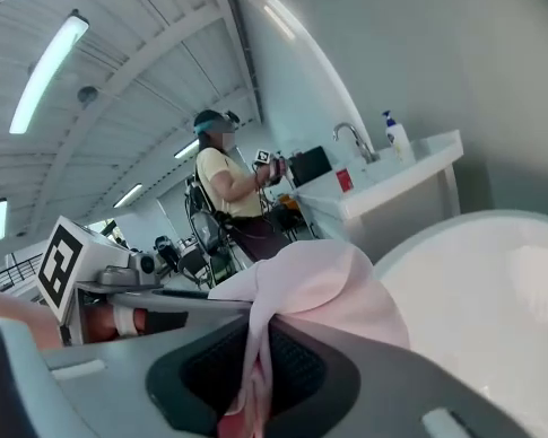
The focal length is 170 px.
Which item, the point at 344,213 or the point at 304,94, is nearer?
the point at 344,213

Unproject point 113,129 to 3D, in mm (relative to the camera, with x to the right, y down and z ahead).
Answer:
(-2480, -1483, 1884)

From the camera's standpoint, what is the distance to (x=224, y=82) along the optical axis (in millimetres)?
2587

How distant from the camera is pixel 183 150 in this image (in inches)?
135.20

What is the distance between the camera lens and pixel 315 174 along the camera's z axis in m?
1.71

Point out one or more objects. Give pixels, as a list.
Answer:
- tub (516, 283)

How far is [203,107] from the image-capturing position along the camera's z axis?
3.00 m

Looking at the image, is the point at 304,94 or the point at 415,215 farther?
the point at 304,94

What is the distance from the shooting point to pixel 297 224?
2131mm

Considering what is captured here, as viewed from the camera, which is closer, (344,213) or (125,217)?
(344,213)

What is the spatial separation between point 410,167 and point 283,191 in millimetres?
4827

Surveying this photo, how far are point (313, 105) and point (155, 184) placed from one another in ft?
16.59

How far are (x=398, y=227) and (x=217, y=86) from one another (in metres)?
3.50

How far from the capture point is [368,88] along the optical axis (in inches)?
32.34

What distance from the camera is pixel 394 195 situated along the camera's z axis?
15.78 inches

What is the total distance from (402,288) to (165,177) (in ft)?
18.62

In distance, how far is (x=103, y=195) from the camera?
131.19 inches

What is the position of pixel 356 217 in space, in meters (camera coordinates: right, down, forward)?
(0.219, -0.006, 0.437)
